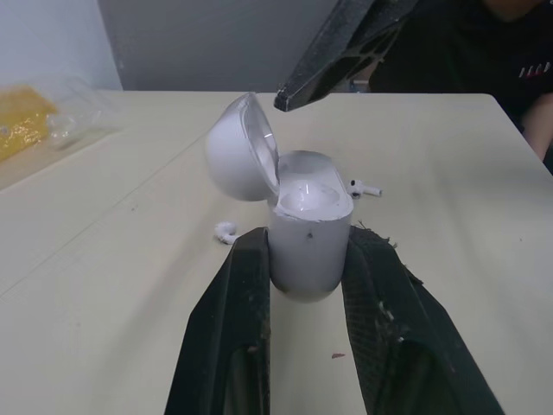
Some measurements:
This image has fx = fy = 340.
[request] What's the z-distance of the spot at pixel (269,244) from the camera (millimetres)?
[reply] 87 millimetres, roughly.
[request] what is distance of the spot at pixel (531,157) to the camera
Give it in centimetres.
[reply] Looks like 35 centimetres.
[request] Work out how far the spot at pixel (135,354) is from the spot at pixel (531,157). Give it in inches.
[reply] Straight line: 16 inches.
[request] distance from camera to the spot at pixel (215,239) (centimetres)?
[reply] About 27 centimetres.
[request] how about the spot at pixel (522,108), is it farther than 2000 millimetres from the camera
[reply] No
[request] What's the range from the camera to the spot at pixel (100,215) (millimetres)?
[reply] The spot at pixel (100,215) sits about 314 millimetres away.
